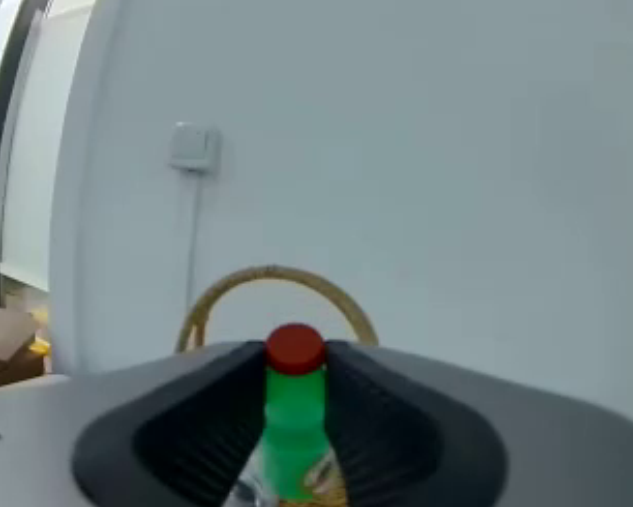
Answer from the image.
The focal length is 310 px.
<question>In this image, which is closer: point (255, 203) or the green bottle at pixel (290, 435)?</question>
<answer>the green bottle at pixel (290, 435)</answer>
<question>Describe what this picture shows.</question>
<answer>A gripper's two dark jaws are around a green bottle with a red cap, with a curved woven-looking handle behind it and a pale wall in the background.</answer>
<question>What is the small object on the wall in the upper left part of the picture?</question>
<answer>It is a white, box-shaped wall switch or similar fitting with a cable or conduit running down from it.</answer>
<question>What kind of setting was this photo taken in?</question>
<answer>Indoors, facing a plain pale wall</answer>
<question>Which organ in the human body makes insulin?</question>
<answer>The pancreas</answer>
<question>Estimate how far from the lens point (276, 267) is.</question>
<answer>0.215 m</answer>
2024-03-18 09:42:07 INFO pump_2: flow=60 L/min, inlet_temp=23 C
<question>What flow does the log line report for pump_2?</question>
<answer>60 L/min</answer>
